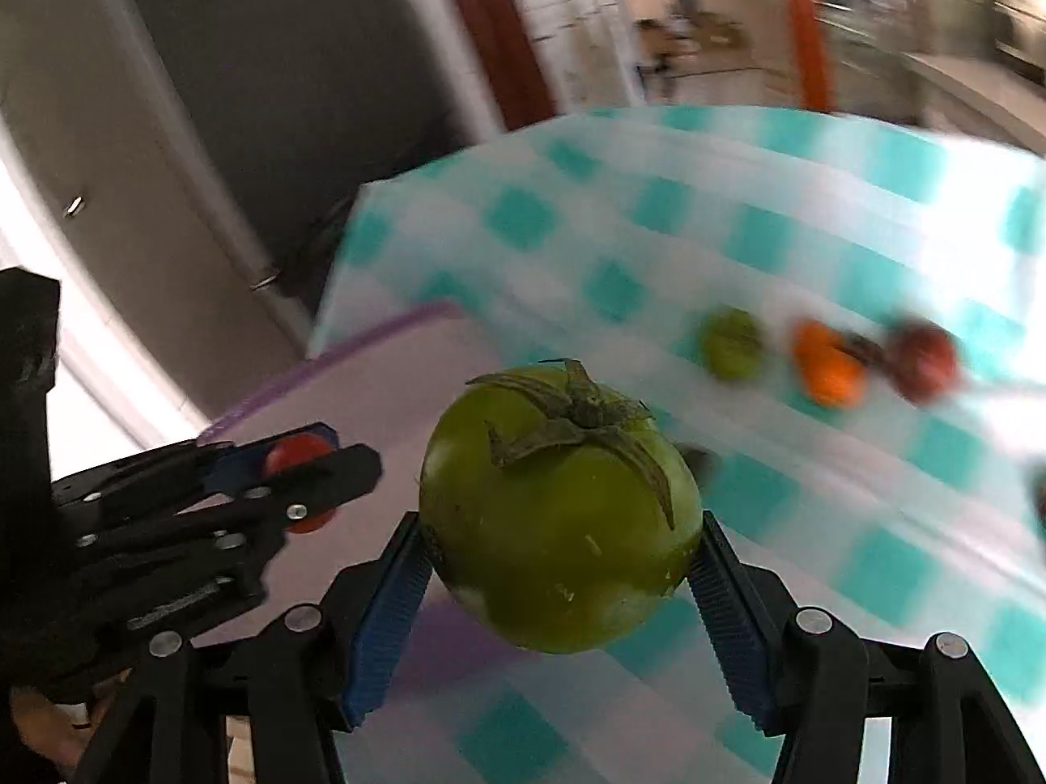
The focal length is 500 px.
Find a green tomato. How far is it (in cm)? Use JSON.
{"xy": [556, 545], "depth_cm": 8.6}
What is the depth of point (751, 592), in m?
0.081
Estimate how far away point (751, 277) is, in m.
0.419
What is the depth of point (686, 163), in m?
0.442
